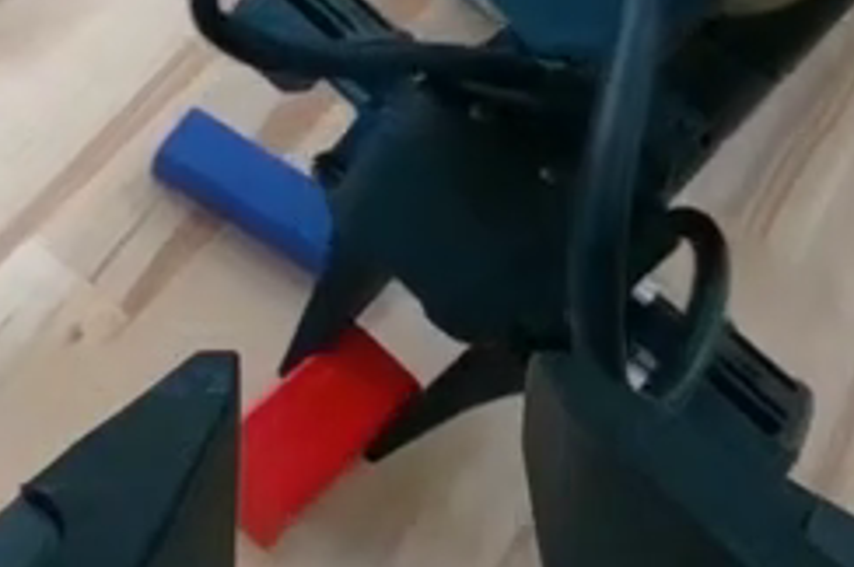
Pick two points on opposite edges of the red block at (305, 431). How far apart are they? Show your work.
Real span ≈ 3.0 cm
Endpoints: (270, 396), (344, 470)
Span in pixels = √((344 - 270)² + (470 - 396)²) = 105 px
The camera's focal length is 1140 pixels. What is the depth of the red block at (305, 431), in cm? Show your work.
Distance = focal length × real span / span in pixels = 1140 × 3.0 / 105 = 32.6 cm
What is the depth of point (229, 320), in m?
0.367
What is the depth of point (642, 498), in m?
0.081
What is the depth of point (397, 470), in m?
0.355
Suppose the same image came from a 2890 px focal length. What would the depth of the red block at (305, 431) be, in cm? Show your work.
Distance = focal length × real span / span in pixels = 2890 × 3.0 / 105 = 82.6 cm
